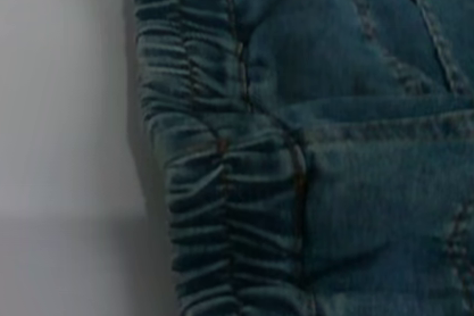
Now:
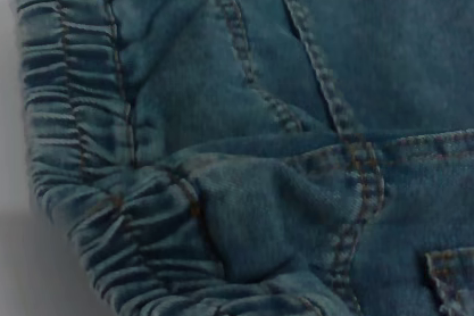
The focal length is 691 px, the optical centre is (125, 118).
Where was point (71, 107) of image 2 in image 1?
[182, 41]
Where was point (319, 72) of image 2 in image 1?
[436, 38]
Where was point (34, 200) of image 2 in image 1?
[139, 131]
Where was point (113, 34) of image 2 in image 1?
out of view
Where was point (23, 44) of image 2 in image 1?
out of view
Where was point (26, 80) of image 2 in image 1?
[138, 13]
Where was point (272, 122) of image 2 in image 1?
[392, 77]
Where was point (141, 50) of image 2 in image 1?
out of view
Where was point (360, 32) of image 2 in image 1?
out of view
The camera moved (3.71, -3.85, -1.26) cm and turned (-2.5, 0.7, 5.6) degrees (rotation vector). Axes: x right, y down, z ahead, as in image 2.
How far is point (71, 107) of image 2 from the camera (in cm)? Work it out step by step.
Same point in image 1: (182, 41)
Lens distortion: small
Corrected for the turn = (182, 41) rotated by (2.5, -0.7, -5.6) degrees = (165, 6)
Disparity in y = 6 - 107 = -101 px
Pixels from centre = 6 - 118 = -112 px
Depth = (focal length * move down - pixels from centre * move ahead) / disparity = (691 * (-3.85) - (-112) * (-1.26)) / (-101) = (-2660.35 - 141.12) / (-101) = -2801.47 / (-101) = 27.7 cm
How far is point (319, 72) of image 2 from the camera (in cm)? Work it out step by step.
Same point in image 1: (436, 38)
Lens distortion: small
Corrected for the turn = (436, 38) rotated by (2.5, -0.7, -5.6) degrees = (417, -22)
Disparity in x = 417 - 319 = 98 px
Pixels from centre = 417 - 125 = 292 px
Depth = (focal length * move right - pixels from centre * move ahead) / disparity = (691 * 3.71 - 292 * (-1.26)) / 98 = (2563.61 - (-367.92)) / 98 = 2931.53 / 98 = 29.9 cm
